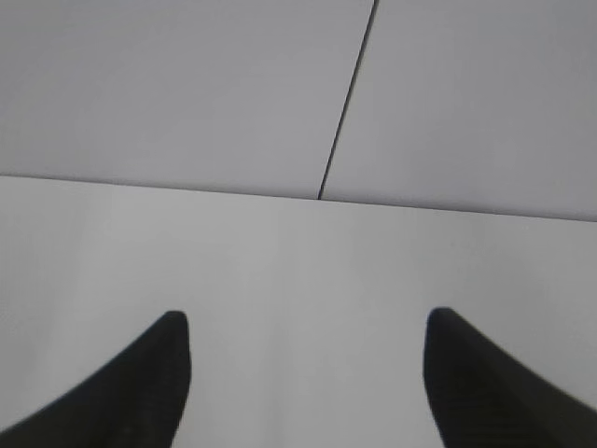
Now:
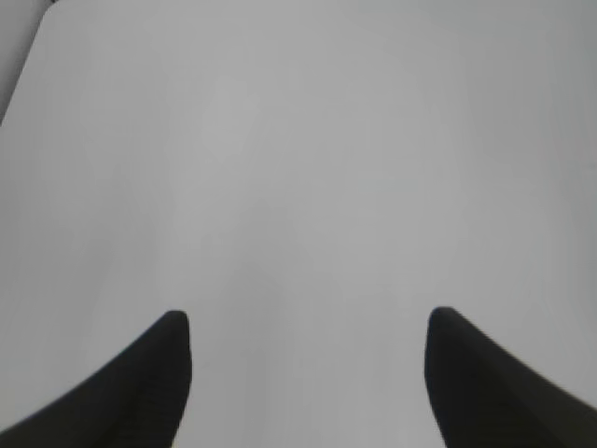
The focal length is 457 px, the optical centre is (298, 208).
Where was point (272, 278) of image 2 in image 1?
out of view
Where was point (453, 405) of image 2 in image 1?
on the gripper
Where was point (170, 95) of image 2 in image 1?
[1, 301]
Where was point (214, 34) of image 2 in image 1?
[72, 227]
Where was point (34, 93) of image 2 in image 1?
out of view
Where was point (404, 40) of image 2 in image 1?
[284, 246]
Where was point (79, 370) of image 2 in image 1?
out of view
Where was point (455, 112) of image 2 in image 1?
[339, 327]
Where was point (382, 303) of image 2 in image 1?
out of view
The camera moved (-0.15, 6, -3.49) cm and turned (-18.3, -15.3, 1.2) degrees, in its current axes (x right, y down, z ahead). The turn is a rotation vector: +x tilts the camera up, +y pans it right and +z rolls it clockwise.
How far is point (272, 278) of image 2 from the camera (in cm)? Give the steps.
In image 1: out of view, so can't triangulate
Depth by eye ≈ 36.6 cm
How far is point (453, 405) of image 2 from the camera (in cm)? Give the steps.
In image 1: it moves with the camera, so can't triangulate
Depth by eye ≈ 10.3 cm
